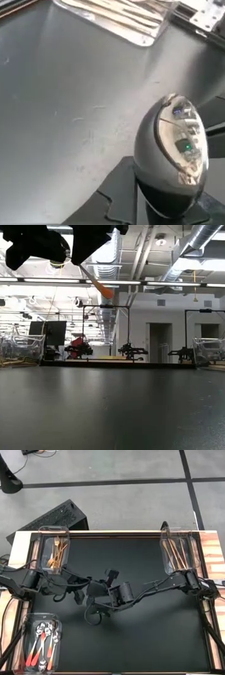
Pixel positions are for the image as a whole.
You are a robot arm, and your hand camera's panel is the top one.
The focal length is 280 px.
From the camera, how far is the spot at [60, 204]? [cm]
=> About 30.9 centimeters
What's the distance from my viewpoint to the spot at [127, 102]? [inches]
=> About 17.1 inches
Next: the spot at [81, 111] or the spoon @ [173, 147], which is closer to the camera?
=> The spoon @ [173, 147]
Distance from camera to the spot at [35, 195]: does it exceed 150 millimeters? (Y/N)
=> Y
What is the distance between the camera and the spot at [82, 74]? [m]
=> About 0.453 meters
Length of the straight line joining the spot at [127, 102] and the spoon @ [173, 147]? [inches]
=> About 14.3 inches
